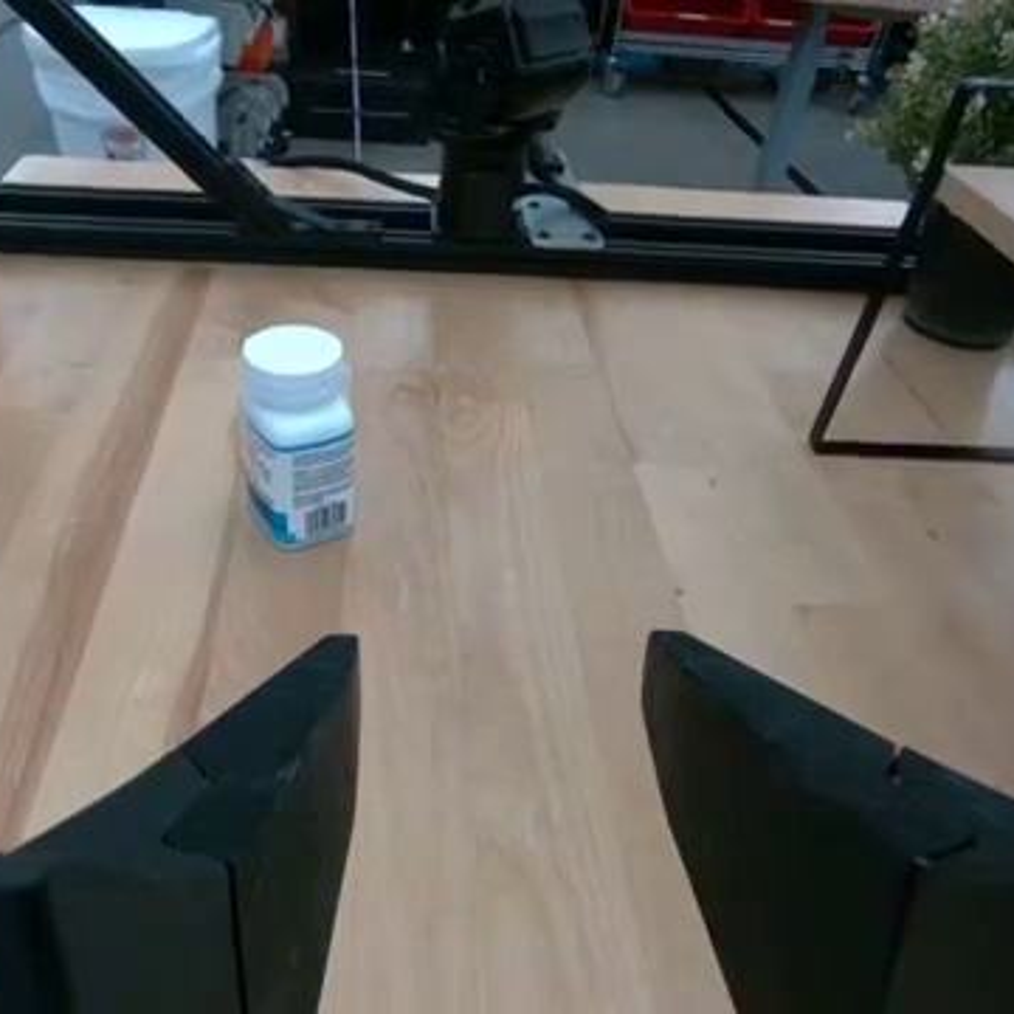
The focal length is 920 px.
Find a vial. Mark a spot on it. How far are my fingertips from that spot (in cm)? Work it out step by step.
Where the fingertips would meet: at (502, 668), depth ≈ 10.9 cm
Vial: at (291, 392), depth ≈ 35.7 cm
Ahead = object depth - fingertip depth = 35.7 - 10.9 = 24.8 cm
Right of the fingertips ≈ -5.8 cm
Down from the fingertips ≈ -6.5 cm
Distance = √(ahead² + right² + down²) = √(24.8² + (-5.8)² + (-6.5)²) = 26.3 cm
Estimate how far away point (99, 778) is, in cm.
29.9
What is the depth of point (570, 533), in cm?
41.0
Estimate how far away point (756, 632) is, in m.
0.369
